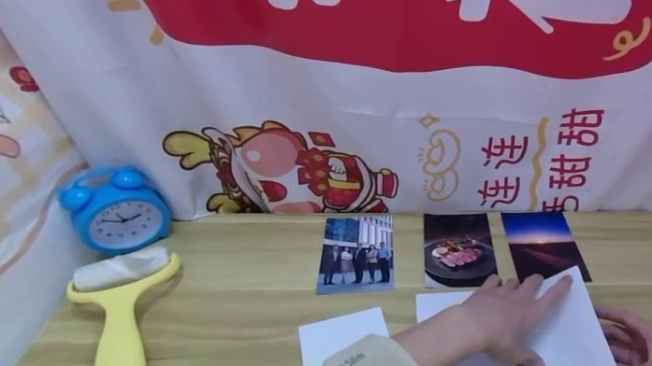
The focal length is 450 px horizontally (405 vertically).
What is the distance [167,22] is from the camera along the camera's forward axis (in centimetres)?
57.0

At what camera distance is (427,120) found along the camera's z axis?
589mm

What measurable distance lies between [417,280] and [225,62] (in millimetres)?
399

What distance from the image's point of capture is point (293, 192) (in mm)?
731

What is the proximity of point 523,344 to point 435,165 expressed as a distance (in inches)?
11.68

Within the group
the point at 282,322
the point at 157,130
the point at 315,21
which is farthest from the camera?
the point at 157,130

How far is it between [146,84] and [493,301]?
514 millimetres

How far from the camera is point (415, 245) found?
65.7 centimetres

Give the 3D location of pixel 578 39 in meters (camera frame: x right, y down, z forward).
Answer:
(0.303, -0.197, 0.493)

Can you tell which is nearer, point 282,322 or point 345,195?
point 282,322

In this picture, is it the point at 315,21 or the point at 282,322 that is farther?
the point at 282,322

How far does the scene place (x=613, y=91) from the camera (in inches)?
20.82

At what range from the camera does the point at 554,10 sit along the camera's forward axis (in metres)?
0.472

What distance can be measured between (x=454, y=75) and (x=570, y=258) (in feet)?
1.097

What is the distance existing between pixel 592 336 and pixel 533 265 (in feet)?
0.493

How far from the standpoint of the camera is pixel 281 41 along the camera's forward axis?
548mm

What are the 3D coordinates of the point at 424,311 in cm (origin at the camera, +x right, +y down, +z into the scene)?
(12.6, 18.6, 57.1)

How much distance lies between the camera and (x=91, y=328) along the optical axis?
0.636 meters

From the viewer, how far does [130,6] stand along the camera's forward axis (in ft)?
1.910

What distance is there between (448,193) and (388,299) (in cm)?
20.5

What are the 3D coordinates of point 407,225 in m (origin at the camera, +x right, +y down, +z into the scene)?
(0.126, 0.073, 0.690)

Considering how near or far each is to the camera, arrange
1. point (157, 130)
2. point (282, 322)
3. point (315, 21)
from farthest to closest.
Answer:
point (157, 130) > point (282, 322) > point (315, 21)
